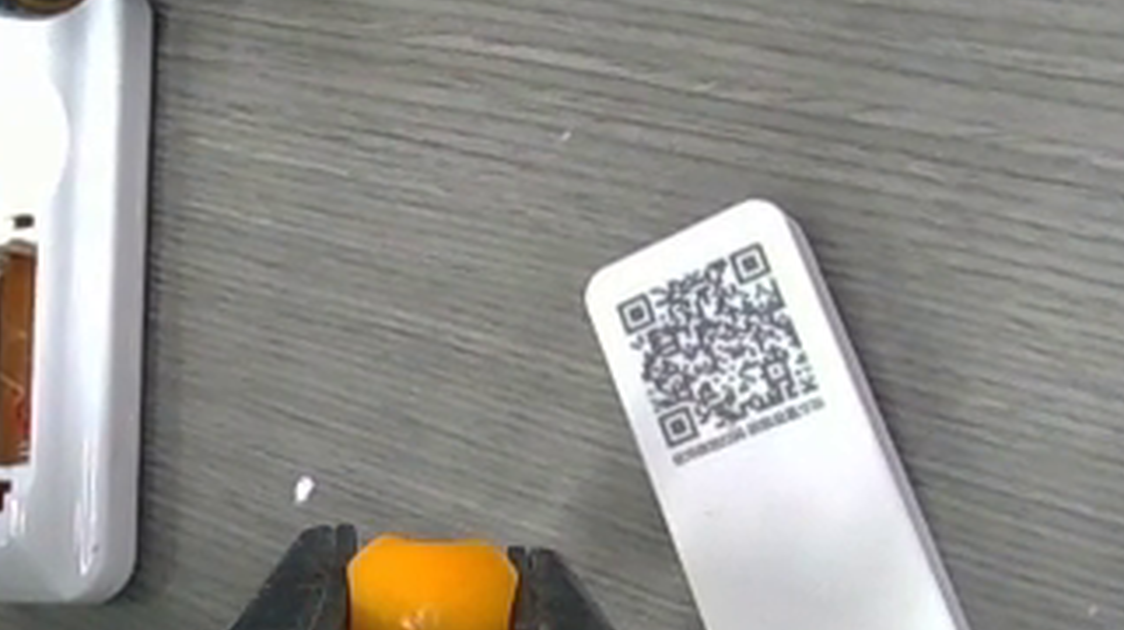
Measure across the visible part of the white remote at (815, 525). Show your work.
True size ≈ 3.6 cm
Edges: (688, 578), (908, 487)
Apparent size = √((908 − 688)² + (578 − 487)²) = 238 px
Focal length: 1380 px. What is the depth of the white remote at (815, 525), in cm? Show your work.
Distance = focal length × true size / apparent size = 1380 × 3.6 / 238 = 20.9 cm
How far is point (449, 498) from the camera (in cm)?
25.4
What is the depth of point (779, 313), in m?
0.211
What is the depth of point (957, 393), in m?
0.219
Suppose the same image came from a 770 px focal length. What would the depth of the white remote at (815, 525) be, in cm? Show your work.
Distance = focal length × true size / apparent size = 770 × 3.6 / 238 = 11.6 cm
